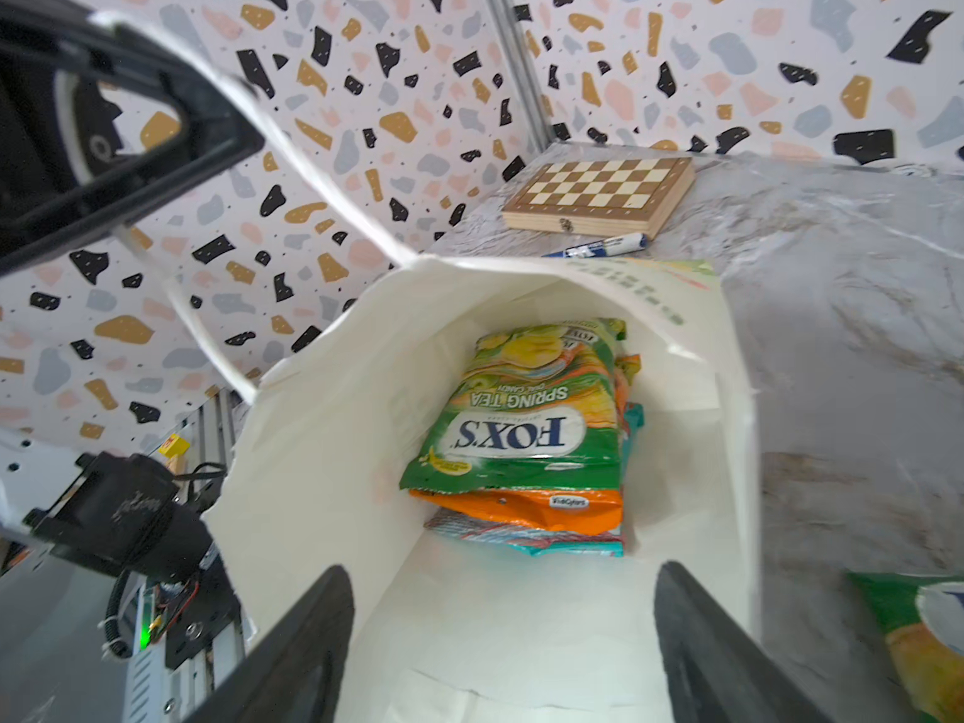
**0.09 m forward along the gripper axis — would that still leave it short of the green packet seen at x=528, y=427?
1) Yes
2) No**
1) Yes

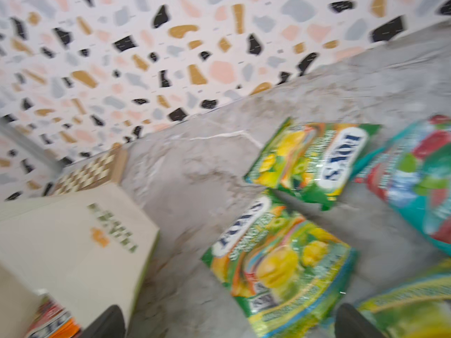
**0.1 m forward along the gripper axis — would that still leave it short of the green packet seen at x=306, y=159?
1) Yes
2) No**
1) Yes

